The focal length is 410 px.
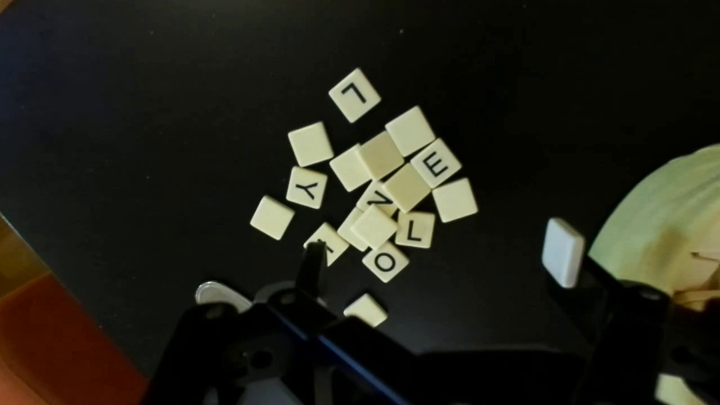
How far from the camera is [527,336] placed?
22.8cm

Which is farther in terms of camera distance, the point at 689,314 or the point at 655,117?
the point at 655,117

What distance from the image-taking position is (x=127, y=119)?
0.716ft

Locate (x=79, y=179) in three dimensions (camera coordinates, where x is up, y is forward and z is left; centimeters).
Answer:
(1.5, 23.3, 15.9)

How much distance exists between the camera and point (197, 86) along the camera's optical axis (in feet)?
0.684

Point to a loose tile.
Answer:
[366,309]

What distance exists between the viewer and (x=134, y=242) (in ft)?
0.791

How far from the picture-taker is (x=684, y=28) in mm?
176

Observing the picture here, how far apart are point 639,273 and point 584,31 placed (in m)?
0.106

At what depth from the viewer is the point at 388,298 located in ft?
0.761

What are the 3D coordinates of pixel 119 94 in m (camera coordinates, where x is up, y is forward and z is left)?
(0.057, 0.214, 0.126)

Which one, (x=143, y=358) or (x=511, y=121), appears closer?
(x=511, y=121)

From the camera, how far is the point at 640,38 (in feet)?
0.588

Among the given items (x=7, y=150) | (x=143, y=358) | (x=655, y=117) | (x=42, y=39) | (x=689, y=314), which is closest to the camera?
(x=689, y=314)

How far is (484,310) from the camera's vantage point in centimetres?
22.7

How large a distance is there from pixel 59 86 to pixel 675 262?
29.5cm

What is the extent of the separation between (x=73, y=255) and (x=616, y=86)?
0.307m

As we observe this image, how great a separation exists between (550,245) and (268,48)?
0.154 metres
